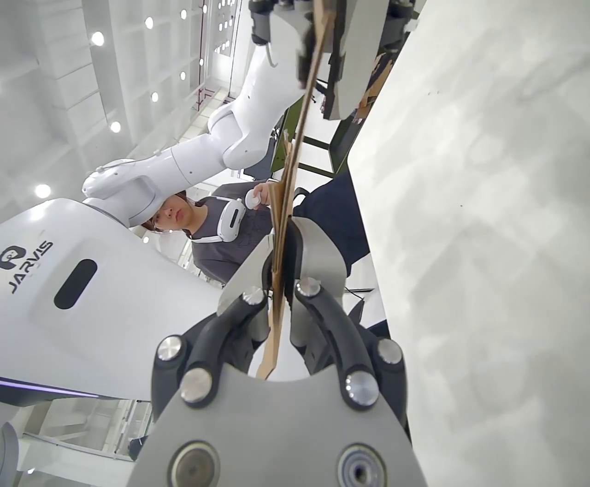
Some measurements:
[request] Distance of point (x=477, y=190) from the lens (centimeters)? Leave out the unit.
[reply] 23.6
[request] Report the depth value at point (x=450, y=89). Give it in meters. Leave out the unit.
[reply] 0.300
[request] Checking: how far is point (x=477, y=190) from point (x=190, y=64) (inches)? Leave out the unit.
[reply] 313.5
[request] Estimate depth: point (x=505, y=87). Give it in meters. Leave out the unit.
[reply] 0.217
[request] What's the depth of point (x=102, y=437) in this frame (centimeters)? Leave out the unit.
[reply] 339.3
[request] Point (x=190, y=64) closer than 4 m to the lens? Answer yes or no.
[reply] No.
